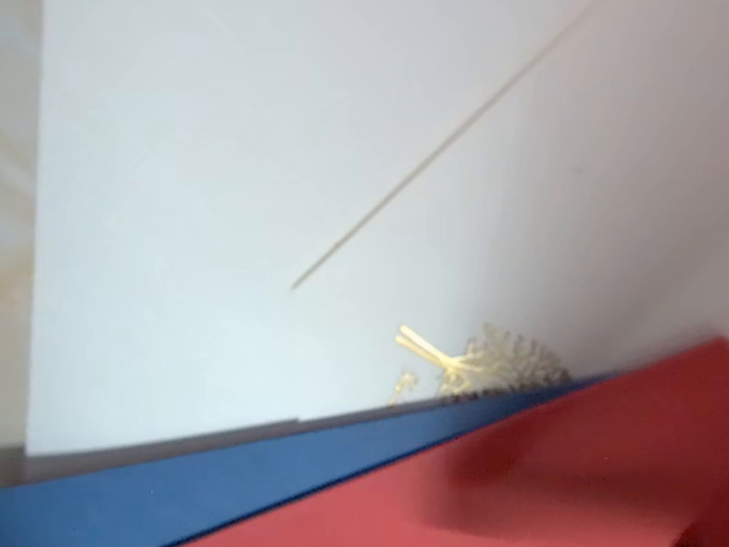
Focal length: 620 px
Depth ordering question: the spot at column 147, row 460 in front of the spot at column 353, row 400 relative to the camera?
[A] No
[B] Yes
A
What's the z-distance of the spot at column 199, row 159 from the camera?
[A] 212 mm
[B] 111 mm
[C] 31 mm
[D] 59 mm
B
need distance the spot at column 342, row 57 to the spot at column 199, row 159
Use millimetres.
34 mm
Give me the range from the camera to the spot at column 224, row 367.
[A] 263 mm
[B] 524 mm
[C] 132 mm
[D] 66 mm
C
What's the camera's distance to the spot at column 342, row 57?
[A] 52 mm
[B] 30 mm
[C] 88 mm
C
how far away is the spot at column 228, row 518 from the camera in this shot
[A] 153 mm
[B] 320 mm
A
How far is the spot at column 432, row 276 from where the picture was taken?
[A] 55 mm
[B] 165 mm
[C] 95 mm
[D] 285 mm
C
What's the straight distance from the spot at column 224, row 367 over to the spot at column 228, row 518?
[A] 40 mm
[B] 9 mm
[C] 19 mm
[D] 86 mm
A
